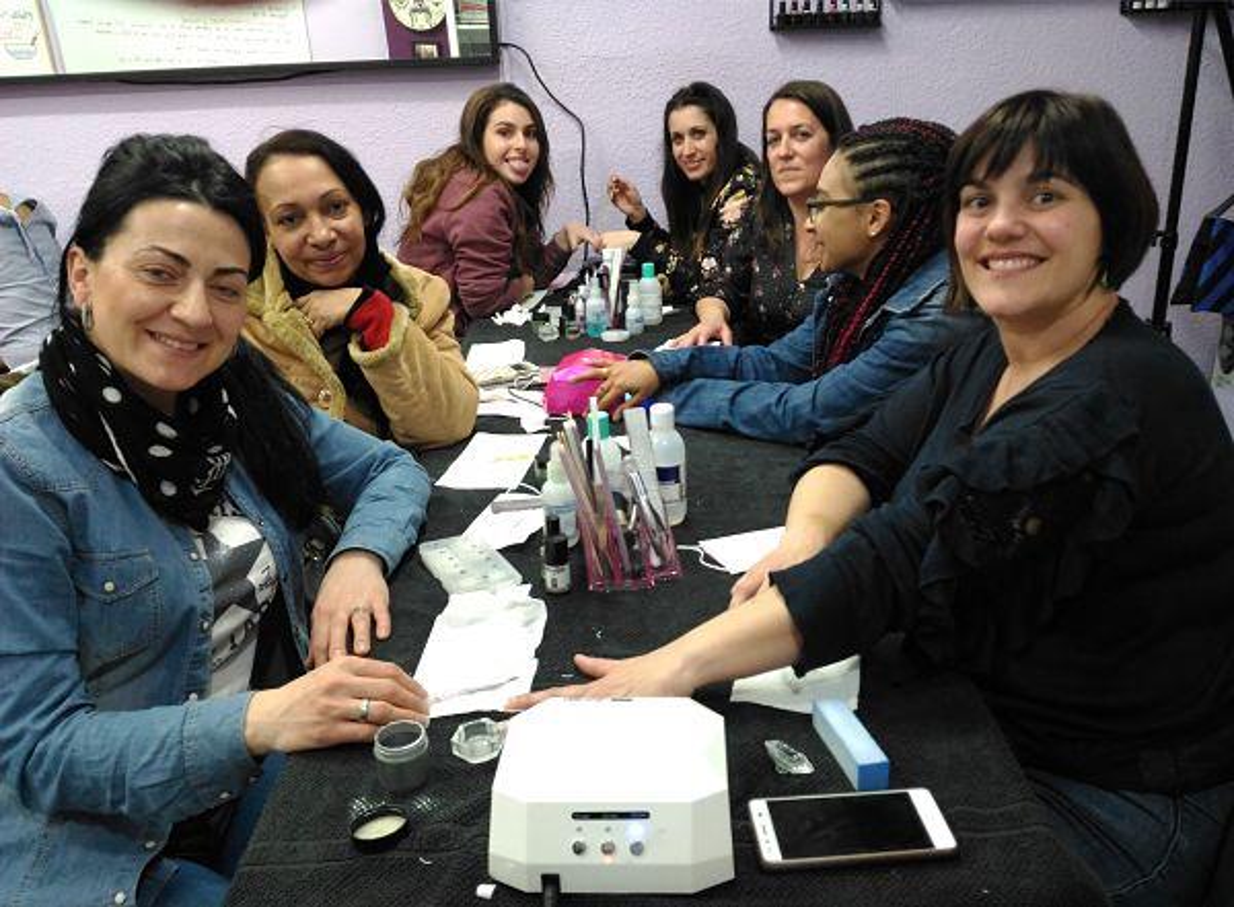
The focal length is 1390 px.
[INFO] farther from camera (the white uv nail lamp at (613, 799) vs the black and white polka dot scarf at (142, 428)): black and white polka dot scarf
[INFO] distance from the white smartphone at (850, 827) to the electrical cord at (570, 116) (m): 2.26
[INFO] the woman wearing glasses at (846, 313) z distance from camera (m): 1.89
[INFO] lens-to-white smartphone at (850, 827) distance (m): 1.09
[INFO] direct distance the black and white polka dot scarf at (142, 428)–the spot at (360, 768) (m): 0.37
[INFO] estimated 3D distance, the woman wearing glasses at (846, 313) to the white uv nail lamp at (613, 799) (m): 1.01
